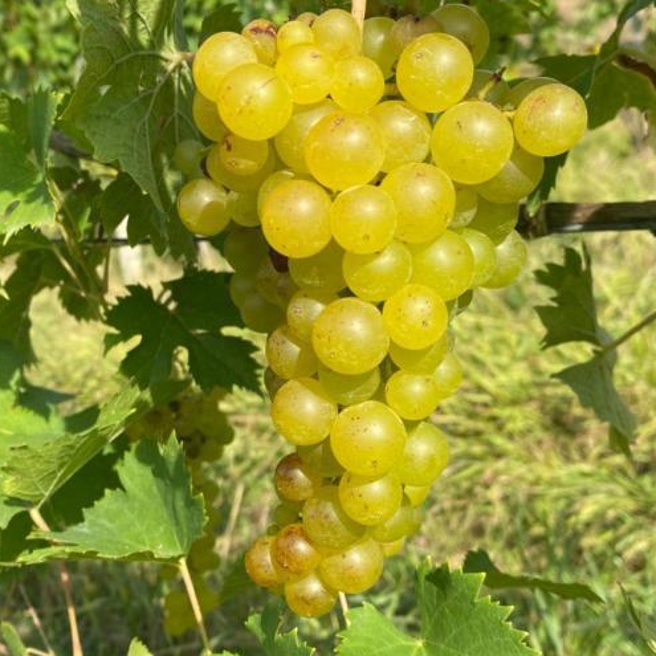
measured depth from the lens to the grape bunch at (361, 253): 32 centimeters
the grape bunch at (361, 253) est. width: 9 centimeters
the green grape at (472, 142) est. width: 2 centimeters
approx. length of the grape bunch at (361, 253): 15 centimeters
